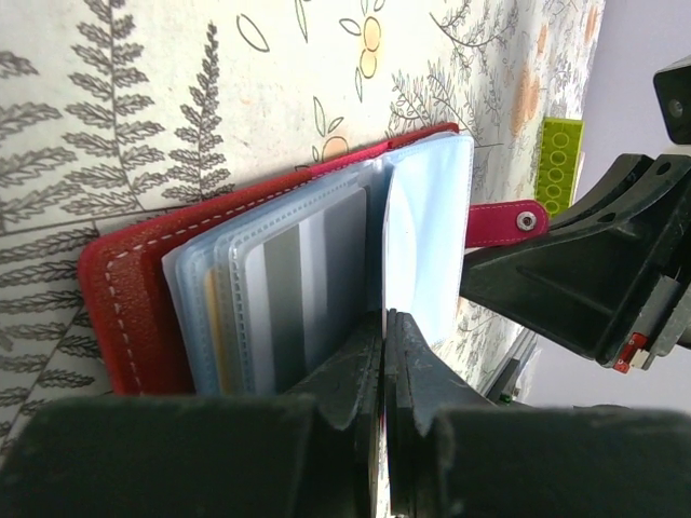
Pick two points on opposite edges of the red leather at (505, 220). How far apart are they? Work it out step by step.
Real size ≈ 1.9 cm
Edges: (504, 203), (508, 244)
Size in pixels = sqrt((508 - 504)^2 + (244 - 203)^2) = 41 px
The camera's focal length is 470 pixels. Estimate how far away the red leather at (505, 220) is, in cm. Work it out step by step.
Distance = focal length * real size / size in pixels = 470 * 1.9 / 41 = 21.8 cm
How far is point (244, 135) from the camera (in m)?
0.10
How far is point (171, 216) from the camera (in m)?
0.08
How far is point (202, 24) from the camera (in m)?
0.08
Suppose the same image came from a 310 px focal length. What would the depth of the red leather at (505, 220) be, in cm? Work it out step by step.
Distance = focal length * real size / size in pixels = 310 * 1.9 / 41 = 14.4 cm
